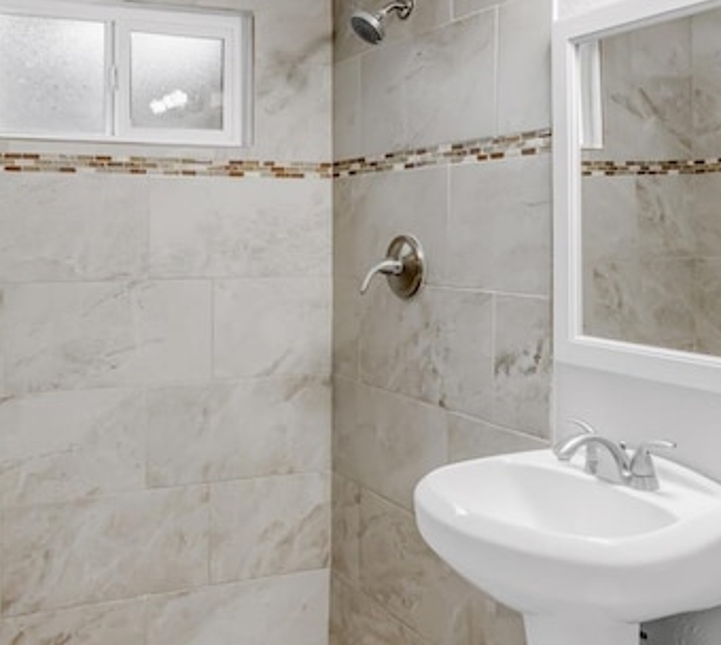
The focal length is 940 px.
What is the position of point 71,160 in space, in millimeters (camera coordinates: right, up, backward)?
(-892, 499, -2846)

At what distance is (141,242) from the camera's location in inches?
116

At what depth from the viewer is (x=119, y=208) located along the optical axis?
2.92 meters

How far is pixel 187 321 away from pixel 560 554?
170 cm

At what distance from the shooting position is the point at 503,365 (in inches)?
95.3

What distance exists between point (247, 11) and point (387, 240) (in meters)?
0.93

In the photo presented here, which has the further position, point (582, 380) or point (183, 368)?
point (183, 368)

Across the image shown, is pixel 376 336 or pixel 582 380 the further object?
pixel 376 336

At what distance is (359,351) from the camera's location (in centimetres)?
311

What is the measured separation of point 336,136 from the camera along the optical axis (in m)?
3.19

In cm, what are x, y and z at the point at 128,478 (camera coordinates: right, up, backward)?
(-74, -49, -302)

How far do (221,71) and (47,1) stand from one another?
602mm

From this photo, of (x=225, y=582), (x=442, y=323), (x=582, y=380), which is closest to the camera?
(x=582, y=380)

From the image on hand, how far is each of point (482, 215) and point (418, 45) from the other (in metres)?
0.59

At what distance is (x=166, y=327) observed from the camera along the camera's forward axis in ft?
9.90

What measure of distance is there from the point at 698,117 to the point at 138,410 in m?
1.93

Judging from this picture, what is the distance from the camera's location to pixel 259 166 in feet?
10.2

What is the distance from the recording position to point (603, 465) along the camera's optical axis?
2010mm

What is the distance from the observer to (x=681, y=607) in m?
1.70

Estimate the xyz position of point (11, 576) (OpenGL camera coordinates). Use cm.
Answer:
(-105, -76, -290)

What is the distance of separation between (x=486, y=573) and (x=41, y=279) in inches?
67.1

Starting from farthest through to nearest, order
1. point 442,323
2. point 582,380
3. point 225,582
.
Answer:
1. point 225,582
2. point 442,323
3. point 582,380
